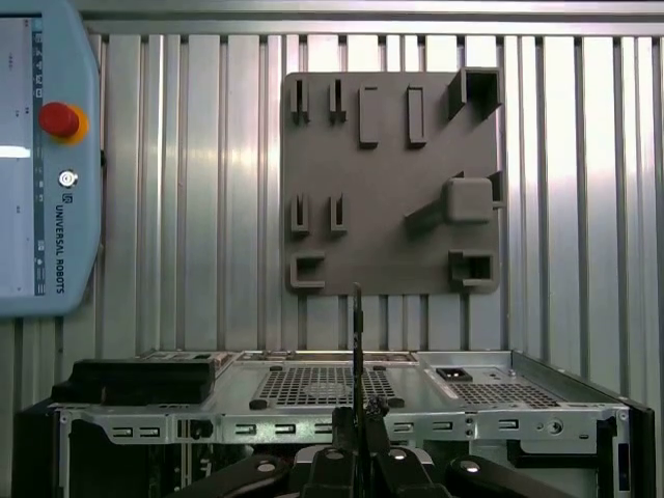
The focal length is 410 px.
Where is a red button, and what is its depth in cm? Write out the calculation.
Location: (58, 119)
Endpoints: (55, 136), (63, 104)
Apparent span = √((63 - 55)² + (136 - 104)²) = 33 px
Real span ≈ 2.9 cm
Depth = focal length × real span / apparent span = 410 × 2.9 / 33 = 36.0 cm
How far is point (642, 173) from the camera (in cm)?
40.6
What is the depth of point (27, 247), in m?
0.370
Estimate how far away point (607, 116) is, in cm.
40.8
